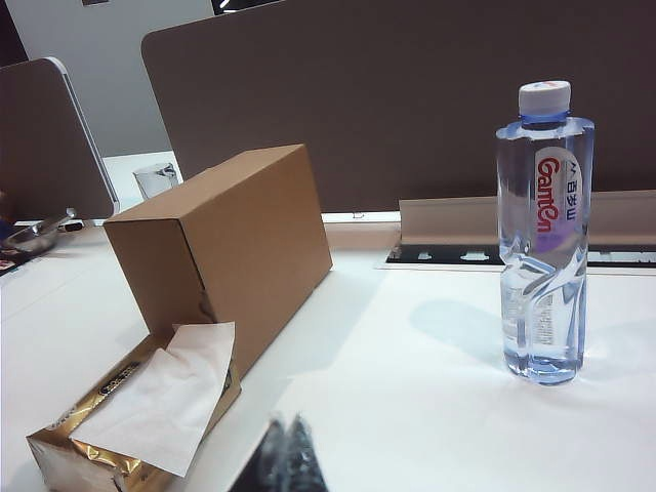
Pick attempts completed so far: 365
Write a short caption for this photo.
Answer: Items on a white desk
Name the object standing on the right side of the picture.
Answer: It is a clear plastic water bottle with a white cap.
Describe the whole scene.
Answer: A white tabletop holds a plain brown cardboard box, a smaller open box with a white tissue and gold-wrapped contents, and a clear bottle of water. Dark panels stand behind them, and a clear cup is visible in the background. The dark tips of a gripper show at the bottom edge.
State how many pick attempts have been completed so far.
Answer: So far, 365 pick attempts have been completed.
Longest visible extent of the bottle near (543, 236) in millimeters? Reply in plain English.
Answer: That's around 235 millimeters.
